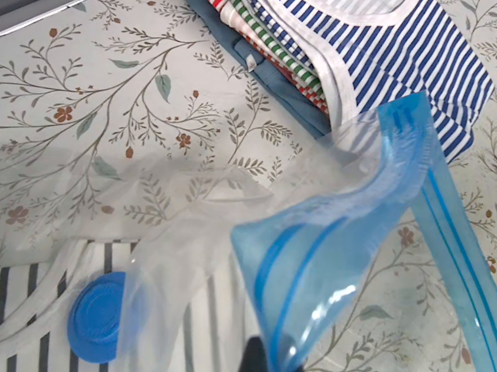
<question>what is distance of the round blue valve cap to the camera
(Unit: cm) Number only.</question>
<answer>25.8</answer>
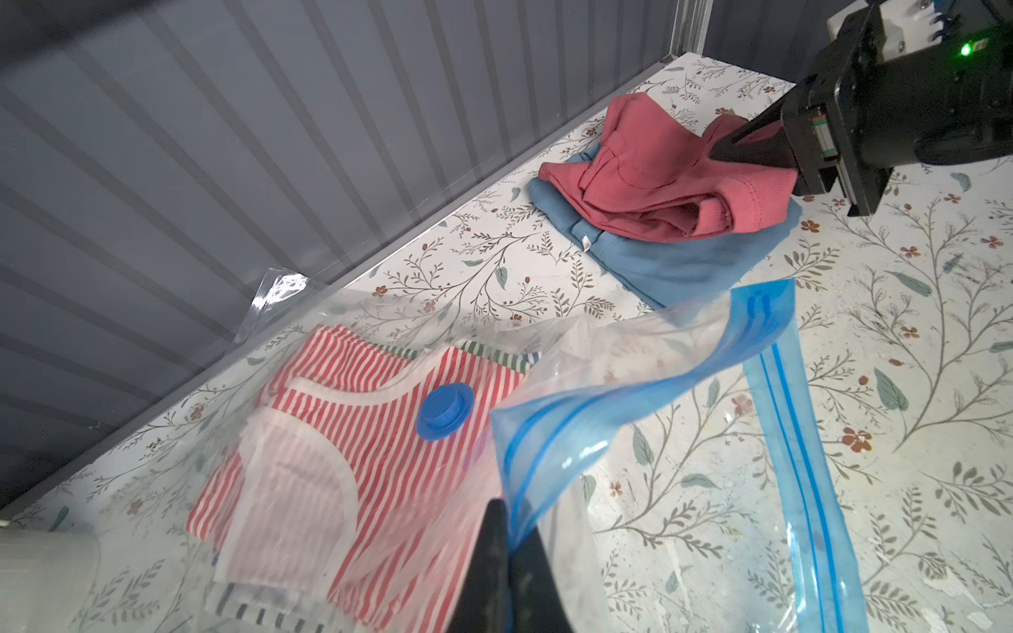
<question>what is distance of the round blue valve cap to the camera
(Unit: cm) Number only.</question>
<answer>29.9</answer>
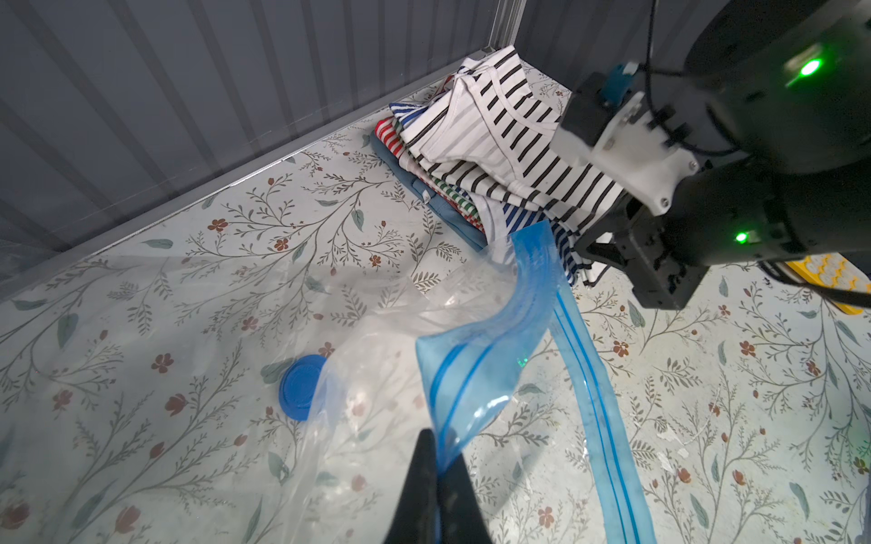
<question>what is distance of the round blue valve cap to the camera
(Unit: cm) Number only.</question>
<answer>27.2</answer>
